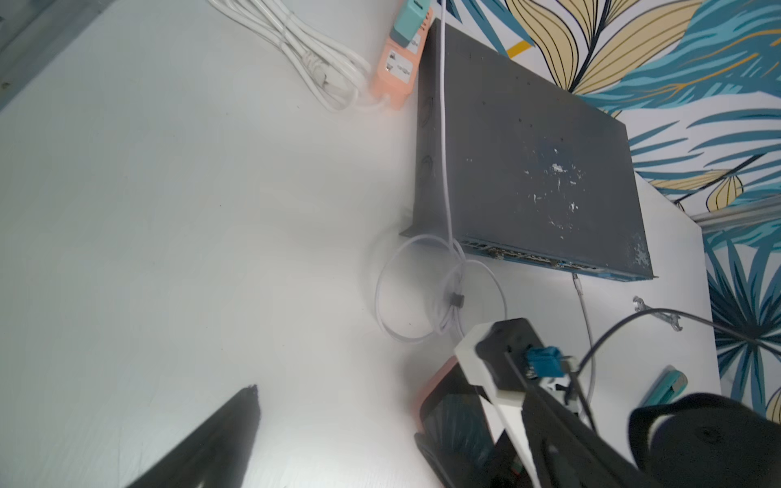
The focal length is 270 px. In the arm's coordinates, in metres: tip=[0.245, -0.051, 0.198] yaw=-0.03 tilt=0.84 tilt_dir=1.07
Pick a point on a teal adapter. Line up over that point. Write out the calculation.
Teal adapter: at (410, 17)
Going straight down, the gripper lands at: (300, 349)
Error right in the image ≈ 0.083 m
Error up in the image ≈ 0.339 m
Image right, in the arm's axes = (cos(yaw), sin(yaw)) = (cos(-0.03), sin(-0.03)) = (1.000, -0.030)
Image up, in the arm's axes = (-sin(yaw), cos(yaw)) = (0.030, 1.000)
Move = error right × image right + error up × image up = 0.083 × (1.000, -0.030) + 0.339 × (0.030, 1.000) = (0.093, 0.337) m
Goal = tip + move = (0.245, -0.051) + (0.093, 0.337) = (0.338, 0.286) m
Distance to move = √(0.093² + 0.337²) = 0.350 m
Lined up before moving (within 0.02 m)? 0.350 ≥ 0.02, so no
